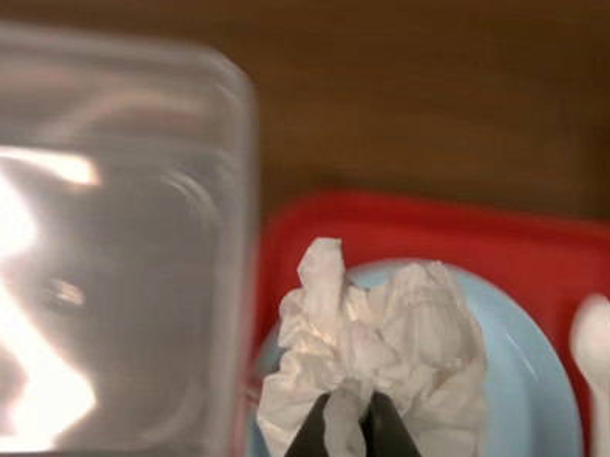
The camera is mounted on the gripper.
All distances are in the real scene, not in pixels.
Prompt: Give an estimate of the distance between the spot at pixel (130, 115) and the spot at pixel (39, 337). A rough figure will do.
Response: Approximately 13 cm

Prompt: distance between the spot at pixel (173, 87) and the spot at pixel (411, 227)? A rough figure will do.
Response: Approximately 17 cm

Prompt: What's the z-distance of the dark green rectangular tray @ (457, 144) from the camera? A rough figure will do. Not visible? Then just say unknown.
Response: unknown

